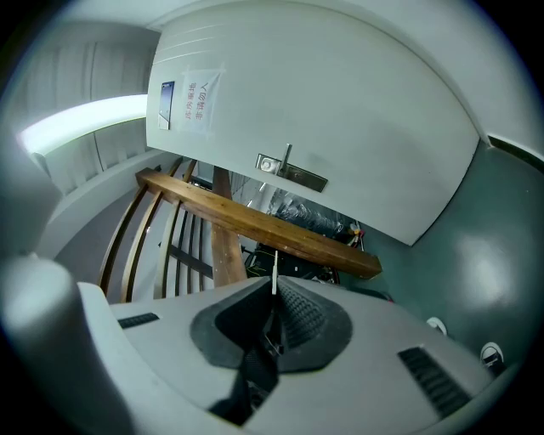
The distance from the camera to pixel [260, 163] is 23.3 inches.
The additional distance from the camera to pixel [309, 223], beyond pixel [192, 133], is 32.8 inches.
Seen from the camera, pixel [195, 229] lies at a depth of 94.1 inches.
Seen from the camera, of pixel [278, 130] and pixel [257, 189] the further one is pixel [257, 189].
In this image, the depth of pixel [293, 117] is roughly 17.7 inches.
